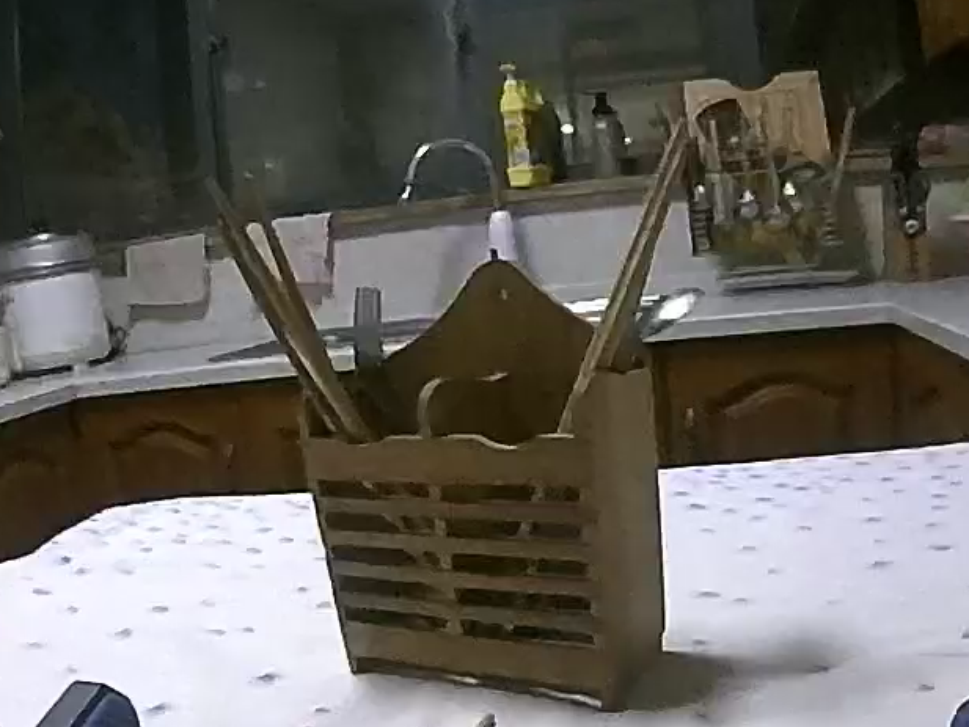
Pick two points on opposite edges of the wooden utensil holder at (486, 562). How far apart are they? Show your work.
Physical size ≈ 15.1 cm
Opposite edges: (331, 572), (658, 530)
Apparent size = √((658 − 331)² + (572 − 530)²) = 330 px
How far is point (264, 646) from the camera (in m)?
0.48
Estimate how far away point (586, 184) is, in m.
1.94
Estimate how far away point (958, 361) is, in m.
1.03
